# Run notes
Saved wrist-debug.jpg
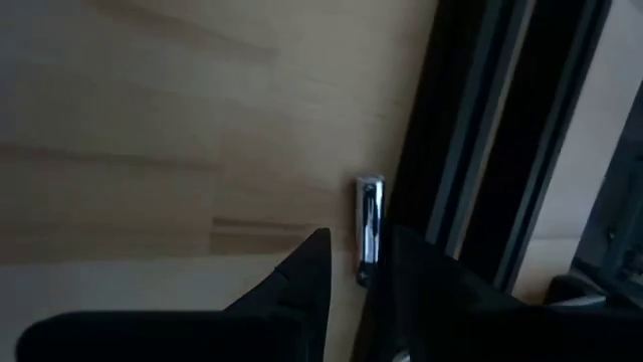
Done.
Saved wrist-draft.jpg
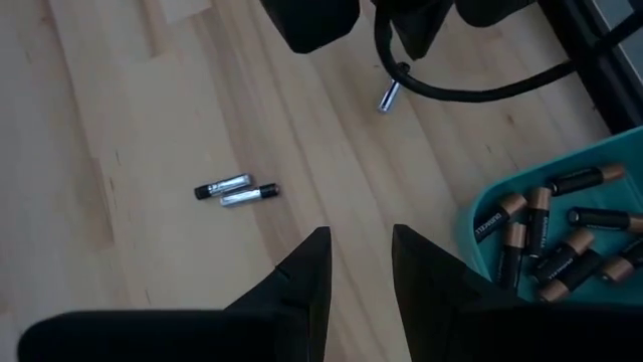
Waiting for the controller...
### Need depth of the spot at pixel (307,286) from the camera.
66 mm

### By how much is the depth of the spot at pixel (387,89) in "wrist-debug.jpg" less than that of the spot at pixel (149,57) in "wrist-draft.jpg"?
164 mm

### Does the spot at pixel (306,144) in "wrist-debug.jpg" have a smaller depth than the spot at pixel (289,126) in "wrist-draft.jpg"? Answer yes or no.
yes

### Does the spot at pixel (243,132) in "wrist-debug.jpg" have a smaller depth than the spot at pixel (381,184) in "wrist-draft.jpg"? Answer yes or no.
yes

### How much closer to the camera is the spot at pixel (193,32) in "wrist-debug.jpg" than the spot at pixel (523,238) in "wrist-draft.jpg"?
143 mm

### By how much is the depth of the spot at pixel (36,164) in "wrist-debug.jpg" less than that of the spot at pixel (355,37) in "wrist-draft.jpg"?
196 mm

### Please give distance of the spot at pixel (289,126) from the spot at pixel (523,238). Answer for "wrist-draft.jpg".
188 mm

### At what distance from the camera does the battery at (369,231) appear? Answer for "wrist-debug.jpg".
119 mm

